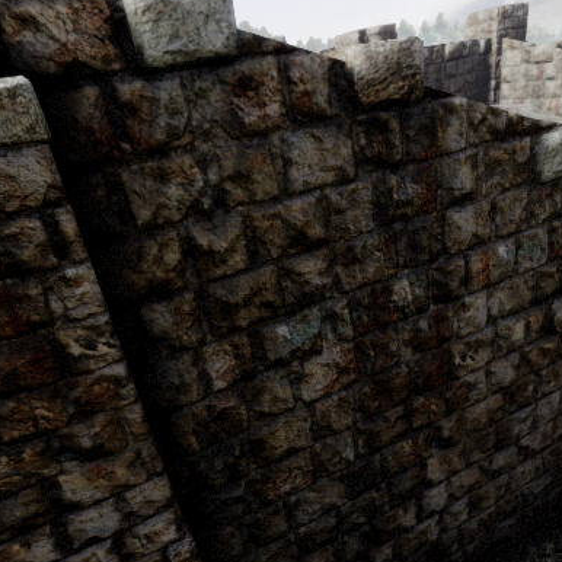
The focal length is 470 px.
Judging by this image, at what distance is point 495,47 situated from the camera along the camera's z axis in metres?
14.8

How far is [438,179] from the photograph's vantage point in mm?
4078

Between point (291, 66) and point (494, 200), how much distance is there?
2377 mm

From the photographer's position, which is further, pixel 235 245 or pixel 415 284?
pixel 415 284

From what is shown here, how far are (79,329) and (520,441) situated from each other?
5593 mm

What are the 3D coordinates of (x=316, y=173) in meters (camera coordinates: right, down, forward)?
(0.28, -0.81, 3.58)

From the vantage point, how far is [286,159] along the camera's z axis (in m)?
3.45

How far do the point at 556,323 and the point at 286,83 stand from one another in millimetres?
4213

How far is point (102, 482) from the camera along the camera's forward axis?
3.16 metres

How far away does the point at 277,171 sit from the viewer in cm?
345

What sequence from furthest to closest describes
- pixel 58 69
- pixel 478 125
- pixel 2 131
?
pixel 478 125 → pixel 58 69 → pixel 2 131

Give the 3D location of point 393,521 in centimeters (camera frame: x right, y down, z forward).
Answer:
(133, 283, 526)

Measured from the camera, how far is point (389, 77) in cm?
352

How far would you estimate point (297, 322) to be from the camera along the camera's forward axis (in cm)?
391

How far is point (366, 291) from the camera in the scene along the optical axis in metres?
4.11

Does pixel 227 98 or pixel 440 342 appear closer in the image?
pixel 227 98

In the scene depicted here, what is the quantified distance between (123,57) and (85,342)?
1706 millimetres

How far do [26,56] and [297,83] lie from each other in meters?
1.65

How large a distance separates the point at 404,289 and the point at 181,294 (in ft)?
6.75

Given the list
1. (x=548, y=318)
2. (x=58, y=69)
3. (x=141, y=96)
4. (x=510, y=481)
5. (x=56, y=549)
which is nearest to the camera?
(x=58, y=69)

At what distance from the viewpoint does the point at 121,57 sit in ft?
9.36

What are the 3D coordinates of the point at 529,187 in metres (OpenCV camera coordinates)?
(2.46, -0.92, 4.56)
